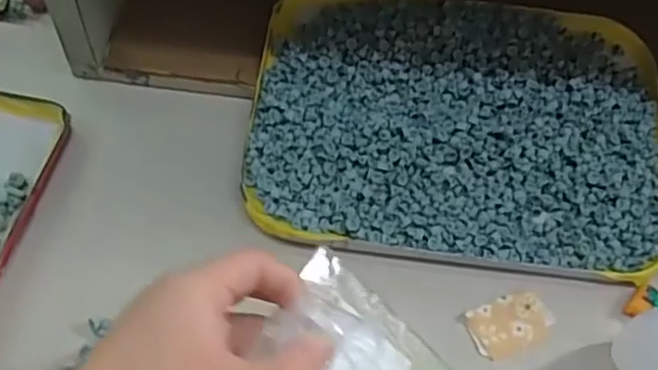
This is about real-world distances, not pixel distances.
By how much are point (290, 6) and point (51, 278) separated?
25.0 centimetres

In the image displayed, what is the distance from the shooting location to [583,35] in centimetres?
47.4

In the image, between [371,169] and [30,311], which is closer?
[30,311]

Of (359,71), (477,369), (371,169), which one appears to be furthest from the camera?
(359,71)

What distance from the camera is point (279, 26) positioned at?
0.47 meters

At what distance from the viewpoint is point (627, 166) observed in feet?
1.37

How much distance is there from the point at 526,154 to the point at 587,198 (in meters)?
0.05

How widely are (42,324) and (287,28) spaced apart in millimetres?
256

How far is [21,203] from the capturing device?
39.4cm

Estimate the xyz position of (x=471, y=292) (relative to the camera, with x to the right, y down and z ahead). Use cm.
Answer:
(8.5, 6.4, 38.1)

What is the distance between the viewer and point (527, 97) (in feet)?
1.44

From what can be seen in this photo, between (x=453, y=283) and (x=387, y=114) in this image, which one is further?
(x=387, y=114)

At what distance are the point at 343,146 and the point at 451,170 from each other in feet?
0.23

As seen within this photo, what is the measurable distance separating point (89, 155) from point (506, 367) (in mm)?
291

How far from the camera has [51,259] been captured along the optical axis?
0.38 meters

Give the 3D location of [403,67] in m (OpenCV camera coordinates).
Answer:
(0.052, -0.081, 0.450)

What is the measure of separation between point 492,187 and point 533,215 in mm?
31

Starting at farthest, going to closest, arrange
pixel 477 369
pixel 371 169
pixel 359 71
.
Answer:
pixel 359 71 → pixel 371 169 → pixel 477 369

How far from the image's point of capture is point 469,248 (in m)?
0.39

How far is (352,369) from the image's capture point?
29.6 cm

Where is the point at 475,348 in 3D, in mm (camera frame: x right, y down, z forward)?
(83, 93, 364)

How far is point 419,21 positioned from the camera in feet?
1.52
